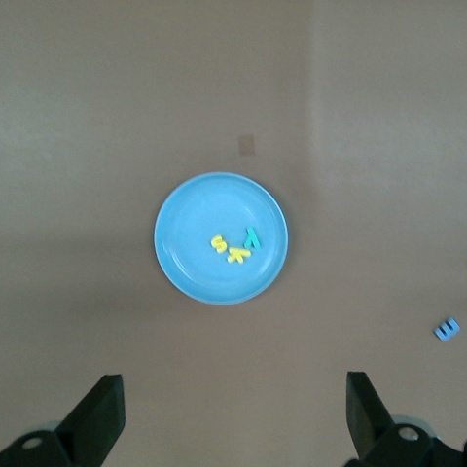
The blue plate at <217, 203> is roughly 19.8 centimeters across.
